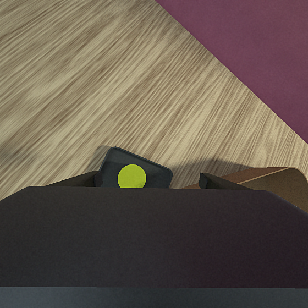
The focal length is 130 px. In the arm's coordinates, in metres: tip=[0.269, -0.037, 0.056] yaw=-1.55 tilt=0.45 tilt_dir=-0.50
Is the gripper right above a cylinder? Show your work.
Cylinder: pixel (132, 176)
Spot straight below the gripper: (141, 175)
Error right in the picture ~ -0.014 m
Error up in the picture ~ -0.003 m
Picture right, in the arm's axes = (cos(yaw), sin(yaw)) = (cos(-1.55), sin(-1.55)) = (0.021, -1.000)
Picture up, in the arm's axes = (-sin(yaw), cos(yaw)) = (1.000, 0.021)
Move = error right * picture right + error up * picture up = -0.014 * (0.021, -1.000) + (-0.003) * (1.000, 0.021) = (-0.003, 0.014) m
New position = tip + move = (0.269, -0.037) + (-0.003, 0.014) = (0.266, -0.023) m
Distance to move = sqrt((-0.003)**2 + 0.014**2) = 0.014 m
Lined up (within 0.02 m)? 0.014 < 0.02, so yes
